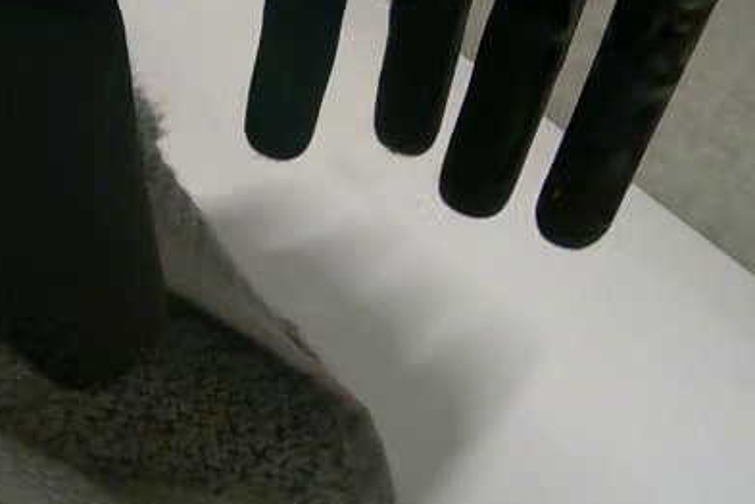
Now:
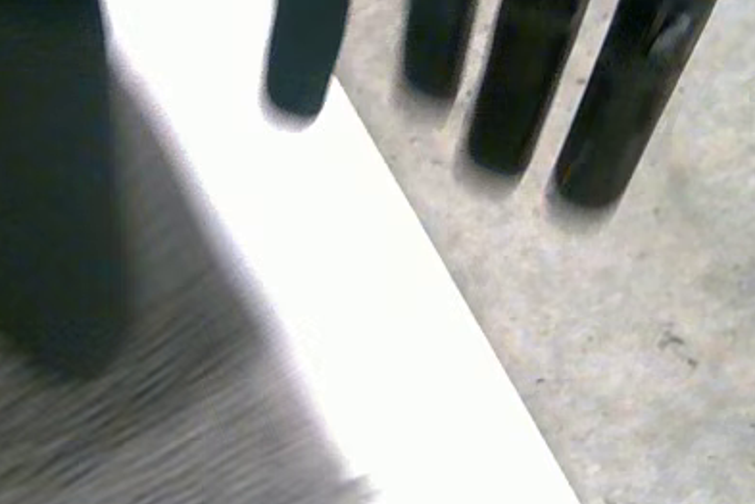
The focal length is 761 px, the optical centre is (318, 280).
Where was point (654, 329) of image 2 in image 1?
out of view
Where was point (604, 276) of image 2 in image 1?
out of view
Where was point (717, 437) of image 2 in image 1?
out of view
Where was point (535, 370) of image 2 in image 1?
out of view
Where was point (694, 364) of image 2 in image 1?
out of view
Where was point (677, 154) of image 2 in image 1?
out of view
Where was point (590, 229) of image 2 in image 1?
out of view
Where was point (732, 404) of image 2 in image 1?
out of view
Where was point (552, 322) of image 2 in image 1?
out of view
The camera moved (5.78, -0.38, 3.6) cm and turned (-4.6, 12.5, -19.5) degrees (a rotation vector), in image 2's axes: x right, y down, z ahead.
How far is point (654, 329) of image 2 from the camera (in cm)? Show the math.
Same point in image 1: out of view, so can't triangulate
Depth ≈ 49.0 cm
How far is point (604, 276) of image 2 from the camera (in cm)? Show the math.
Same point in image 1: out of view, so can't triangulate
Depth ≈ 49.8 cm
